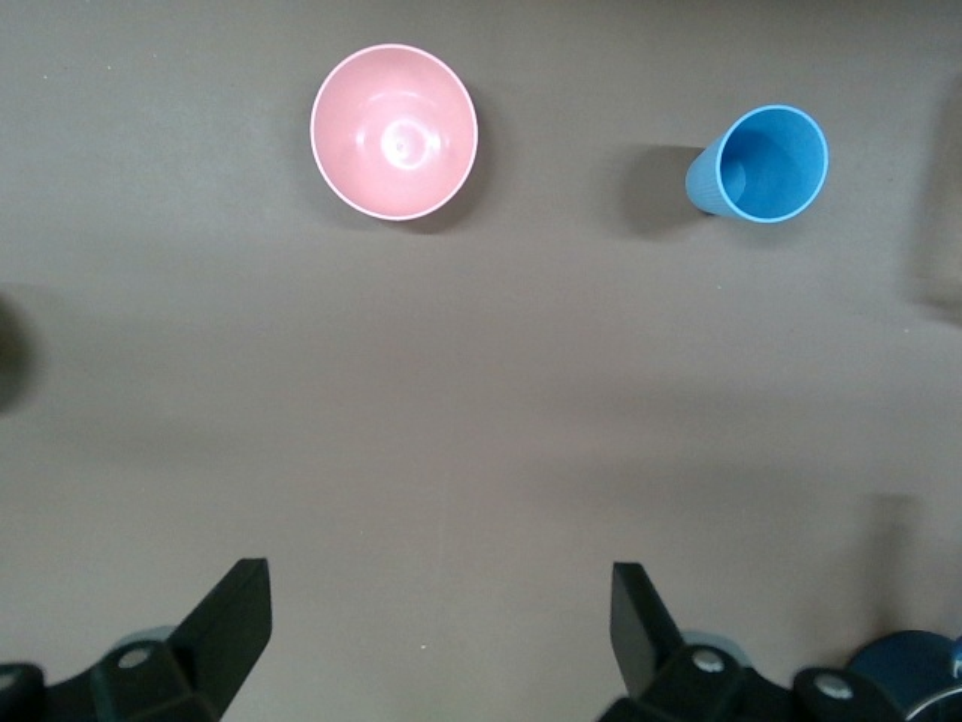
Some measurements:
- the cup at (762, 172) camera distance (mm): 497
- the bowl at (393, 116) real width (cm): 13
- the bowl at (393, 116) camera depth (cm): 50
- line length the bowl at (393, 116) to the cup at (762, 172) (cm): 32
